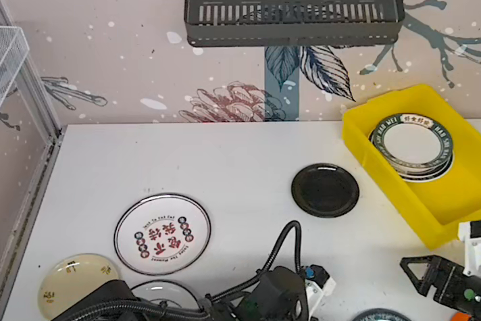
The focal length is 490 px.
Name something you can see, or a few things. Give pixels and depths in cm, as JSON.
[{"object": "black hanging basket", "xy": [216, 13], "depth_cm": 97.0}, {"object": "black round plate", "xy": [327, 191], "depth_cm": 108.2}]
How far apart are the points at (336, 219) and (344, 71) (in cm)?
37.9
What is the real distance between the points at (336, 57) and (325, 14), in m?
0.112
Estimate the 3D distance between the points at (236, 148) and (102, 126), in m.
0.353
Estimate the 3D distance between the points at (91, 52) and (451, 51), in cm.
83.8
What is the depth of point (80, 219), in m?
1.074
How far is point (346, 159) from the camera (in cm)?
117.2
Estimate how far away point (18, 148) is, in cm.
115.2
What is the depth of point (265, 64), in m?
1.172
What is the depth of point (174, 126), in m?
1.274
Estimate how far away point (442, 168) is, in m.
1.113
